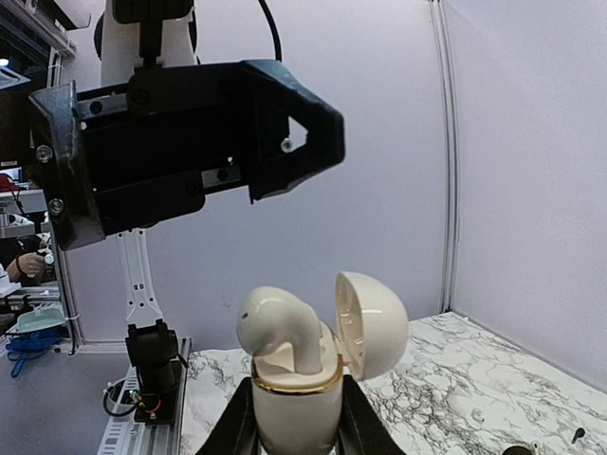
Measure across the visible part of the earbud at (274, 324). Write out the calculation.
Real size ≈ 1.8 cm
Edges: (240, 312), (318, 341)
Apparent size = √((318 - 240)² + (341 - 312)²) = 83 px
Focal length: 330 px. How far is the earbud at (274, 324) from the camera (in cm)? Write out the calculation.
Depth = focal length · real size / apparent size = 330 · 1.8 / 83 = 7.2 cm
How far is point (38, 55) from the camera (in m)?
2.579
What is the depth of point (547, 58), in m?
0.488
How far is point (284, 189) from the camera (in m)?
0.130
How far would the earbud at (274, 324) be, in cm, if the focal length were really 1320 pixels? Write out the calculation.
Depth = focal length · real size / apparent size = 1320 · 1.8 / 83 = 28.6 cm
